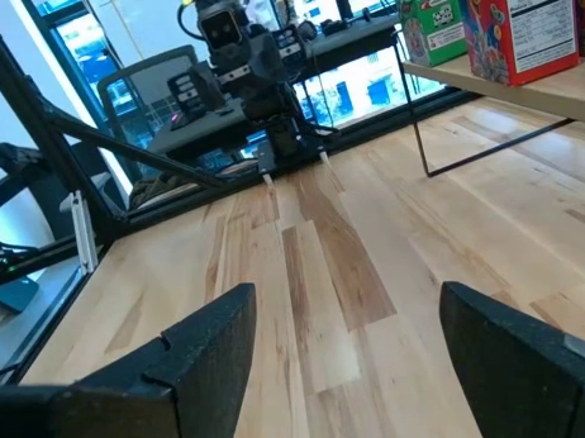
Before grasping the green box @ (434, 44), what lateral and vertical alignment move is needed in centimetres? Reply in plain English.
Needs 10.3 centimeters to the right and 8.2 centimeters up to point at the green box.

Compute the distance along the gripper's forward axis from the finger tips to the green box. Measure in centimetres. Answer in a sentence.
The green box is 32.8 centimeters ahead.

